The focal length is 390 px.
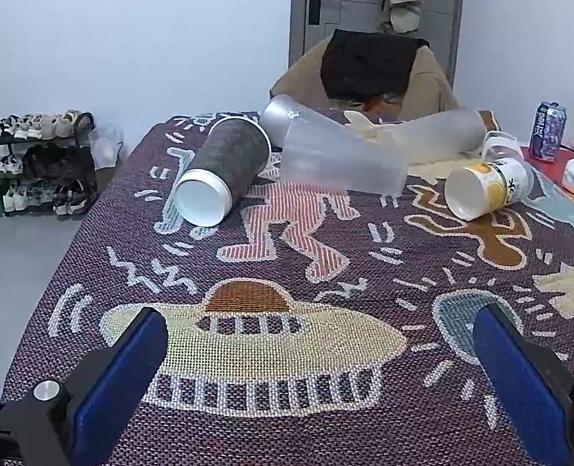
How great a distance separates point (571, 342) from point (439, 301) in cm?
13.2

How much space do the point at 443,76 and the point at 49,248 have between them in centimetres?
182.0

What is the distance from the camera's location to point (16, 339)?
1150 millimetres

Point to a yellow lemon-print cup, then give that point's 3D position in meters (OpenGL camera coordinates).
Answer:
(491, 186), at (0.239, 0.052, -0.404)

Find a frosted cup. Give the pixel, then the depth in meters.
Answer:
(444, 133), 0.585 meters

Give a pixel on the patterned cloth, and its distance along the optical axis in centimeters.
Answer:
(294, 433), 21.9 centimeters

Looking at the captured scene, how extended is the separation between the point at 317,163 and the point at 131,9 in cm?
166.6

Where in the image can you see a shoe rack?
(44,164)

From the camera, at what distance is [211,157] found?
413 mm

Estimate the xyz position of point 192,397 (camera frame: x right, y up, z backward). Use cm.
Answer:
(-6.5, -11.2, -23.9)

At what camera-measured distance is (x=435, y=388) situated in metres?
0.24

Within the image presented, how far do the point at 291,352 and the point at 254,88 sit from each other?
177.1 centimetres

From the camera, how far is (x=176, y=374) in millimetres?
253

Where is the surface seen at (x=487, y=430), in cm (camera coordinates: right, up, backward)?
(13.0, -13.6, -20.7)

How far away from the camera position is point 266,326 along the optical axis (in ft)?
0.97

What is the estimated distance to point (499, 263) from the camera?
1.185ft

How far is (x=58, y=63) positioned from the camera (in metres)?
1.62

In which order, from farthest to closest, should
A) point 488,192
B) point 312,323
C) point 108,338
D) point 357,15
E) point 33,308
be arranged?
point 357,15
point 33,308
point 488,192
point 312,323
point 108,338

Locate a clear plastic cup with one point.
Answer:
(344, 164)

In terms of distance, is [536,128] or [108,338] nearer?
[108,338]

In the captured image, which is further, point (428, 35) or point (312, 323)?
point (428, 35)

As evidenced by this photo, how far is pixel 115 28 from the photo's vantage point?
5.195 feet

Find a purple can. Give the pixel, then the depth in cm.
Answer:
(549,131), 60.5 cm
